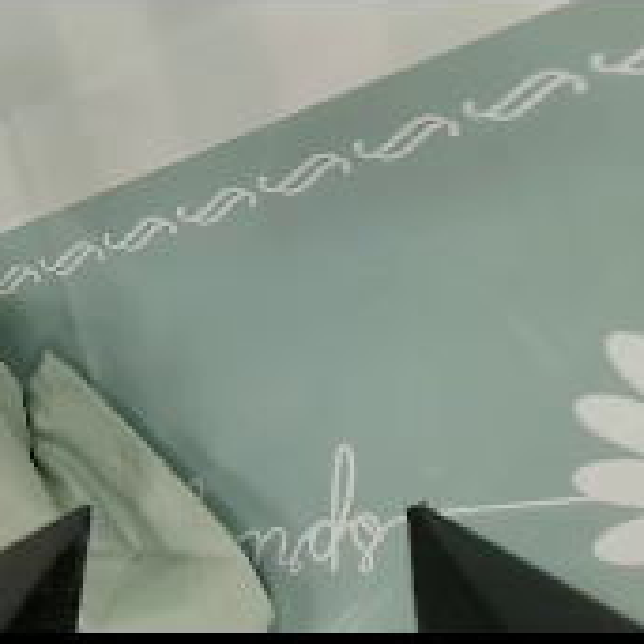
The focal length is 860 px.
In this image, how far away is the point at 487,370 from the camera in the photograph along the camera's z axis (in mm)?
265

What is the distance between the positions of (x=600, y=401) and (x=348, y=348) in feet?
0.256

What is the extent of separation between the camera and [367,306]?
27.8 centimetres

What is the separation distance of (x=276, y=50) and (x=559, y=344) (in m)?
0.125

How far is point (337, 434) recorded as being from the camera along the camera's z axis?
29.1cm

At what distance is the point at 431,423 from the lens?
0.276 meters

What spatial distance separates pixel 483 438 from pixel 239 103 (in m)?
0.133

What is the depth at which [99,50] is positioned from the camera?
0.306 m

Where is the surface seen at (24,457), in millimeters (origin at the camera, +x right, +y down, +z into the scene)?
(-121, 55, 342)

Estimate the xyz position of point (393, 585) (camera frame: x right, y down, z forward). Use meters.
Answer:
(0.024, 0.089, 0.291)

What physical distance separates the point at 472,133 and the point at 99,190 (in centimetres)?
14.0

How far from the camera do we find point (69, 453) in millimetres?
338

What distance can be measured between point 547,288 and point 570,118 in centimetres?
4.6

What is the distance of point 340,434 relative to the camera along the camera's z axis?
0.953ft

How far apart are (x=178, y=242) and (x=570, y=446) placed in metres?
0.147

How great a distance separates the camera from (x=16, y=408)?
1.135ft

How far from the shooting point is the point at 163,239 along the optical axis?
0.309 m

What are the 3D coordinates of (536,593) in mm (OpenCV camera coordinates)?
(36, 46, 149)
